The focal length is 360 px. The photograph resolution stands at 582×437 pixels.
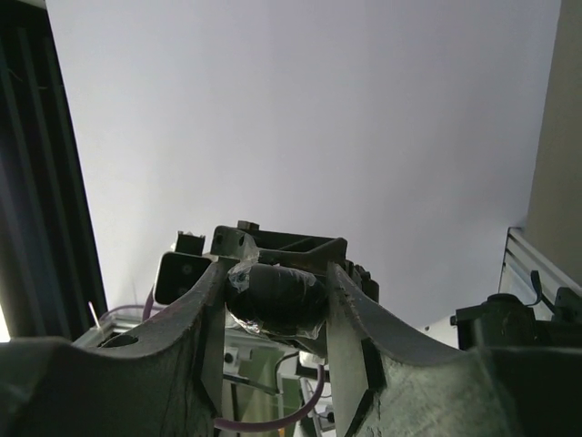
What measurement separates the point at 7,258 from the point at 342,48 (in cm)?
199.2

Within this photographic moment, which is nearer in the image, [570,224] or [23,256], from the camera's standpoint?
[570,224]

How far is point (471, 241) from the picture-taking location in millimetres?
692

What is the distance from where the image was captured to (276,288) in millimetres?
121

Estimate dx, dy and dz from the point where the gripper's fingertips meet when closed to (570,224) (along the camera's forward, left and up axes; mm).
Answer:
(324, -380, 16)

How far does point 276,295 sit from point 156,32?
0.726 m

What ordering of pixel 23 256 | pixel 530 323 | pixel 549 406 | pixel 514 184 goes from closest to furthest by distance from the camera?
pixel 549 406 → pixel 530 323 → pixel 514 184 → pixel 23 256

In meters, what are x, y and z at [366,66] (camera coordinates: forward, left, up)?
(0.632, -0.134, 0.275)

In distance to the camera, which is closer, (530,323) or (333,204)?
(530,323)

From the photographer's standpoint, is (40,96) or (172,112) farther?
(40,96)

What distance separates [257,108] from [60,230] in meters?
1.906

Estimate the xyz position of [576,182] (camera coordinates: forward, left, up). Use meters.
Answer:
(0.464, -0.376, 0.051)

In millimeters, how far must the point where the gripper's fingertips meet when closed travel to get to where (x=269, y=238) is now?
98

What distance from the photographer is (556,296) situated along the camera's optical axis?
0.478 meters

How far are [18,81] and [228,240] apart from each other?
2.125 m

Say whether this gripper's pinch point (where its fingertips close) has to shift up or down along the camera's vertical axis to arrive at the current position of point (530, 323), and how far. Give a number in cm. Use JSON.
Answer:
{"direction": "down", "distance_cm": 9.0}

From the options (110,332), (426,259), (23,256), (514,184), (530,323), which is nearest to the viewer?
(530,323)

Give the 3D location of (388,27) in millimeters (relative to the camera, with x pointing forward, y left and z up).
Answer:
(605, -168, 331)

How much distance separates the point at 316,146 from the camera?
27.27 inches

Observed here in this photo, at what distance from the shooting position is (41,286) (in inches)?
78.39

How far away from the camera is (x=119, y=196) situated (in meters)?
0.813

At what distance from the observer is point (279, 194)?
738 mm

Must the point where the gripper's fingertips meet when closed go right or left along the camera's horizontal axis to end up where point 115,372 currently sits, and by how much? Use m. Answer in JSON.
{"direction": "left", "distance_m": 0.018}

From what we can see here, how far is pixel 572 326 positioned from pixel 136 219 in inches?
31.76

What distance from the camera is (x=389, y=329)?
0.269 ft

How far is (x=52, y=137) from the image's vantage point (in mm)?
1988

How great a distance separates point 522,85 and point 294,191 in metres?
0.438
